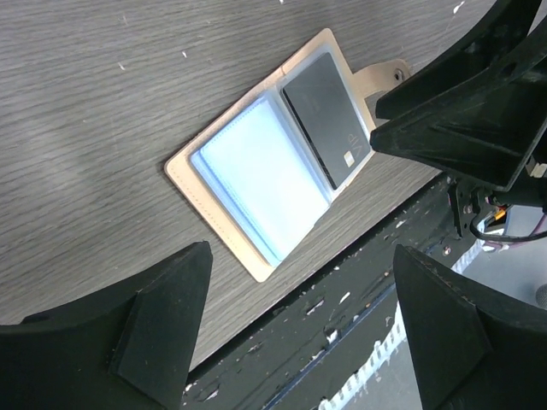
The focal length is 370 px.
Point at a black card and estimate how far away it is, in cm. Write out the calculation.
Position in the image: (316, 96)
Endpoints: (304, 70), (355, 166)
Size in pixels = sqrt((355 - 304)^2 + (166 - 70)^2) = 109 px
Physical size ≈ 8.2 cm
Depth = focal length * physical size / size in pixels = 370 * 8.2 / 109 = 27.8 cm
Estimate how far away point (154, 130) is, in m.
0.196
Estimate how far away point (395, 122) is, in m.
0.210
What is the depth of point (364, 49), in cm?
29.4
